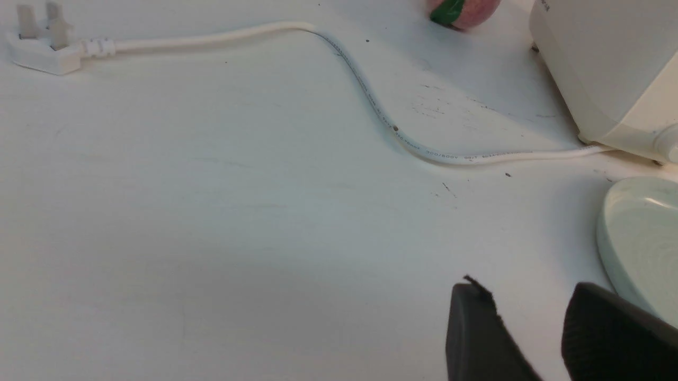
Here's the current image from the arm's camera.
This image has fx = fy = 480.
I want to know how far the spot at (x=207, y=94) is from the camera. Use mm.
Approximately 290 millimetres.

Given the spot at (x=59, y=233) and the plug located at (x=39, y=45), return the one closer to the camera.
The spot at (x=59, y=233) is the nearer one.

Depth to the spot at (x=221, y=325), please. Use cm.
Depth: 20 centimetres.

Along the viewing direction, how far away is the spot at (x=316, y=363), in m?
0.20 metres or so.

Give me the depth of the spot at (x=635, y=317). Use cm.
Maybe 10 centimetres.

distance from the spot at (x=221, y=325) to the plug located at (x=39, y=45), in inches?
About 8 inches.

